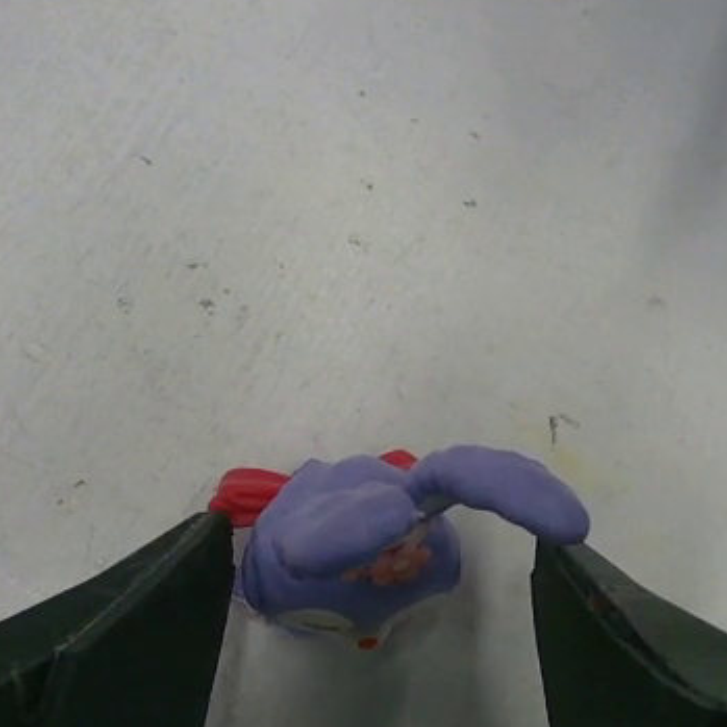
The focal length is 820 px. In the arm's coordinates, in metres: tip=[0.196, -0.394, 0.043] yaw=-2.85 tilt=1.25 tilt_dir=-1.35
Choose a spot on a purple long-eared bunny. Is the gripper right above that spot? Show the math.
Purple long-eared bunny: at (353, 544)
Spot straight below the gripper: (378, 539)
Offset right in the picture ≈ -0.012 m
Offset up in the picture ≈ -0.015 m
Picture right, in the arm's axes = (cos(yaw), sin(yaw)) = (cos(-2.85), sin(-2.85)) = (-0.958, -0.287)
Picture up, in the arm's axes = (-sin(yaw), cos(yaw)) = (0.287, -0.958)
Move = offset right × picture right + offset up × picture up = -0.012 × (-0.958, -0.287) + (-0.015) × (0.287, -0.958) = (0.007, 0.018) m
Goal = tip + move = (0.196, -0.394) + (0.007, 0.018) = (0.203, -0.376) m
Distance to move = √(0.007² + 0.018²) = 0.019 m
Lined up (within 0.02 m)? 0.019 < 0.02, so yes
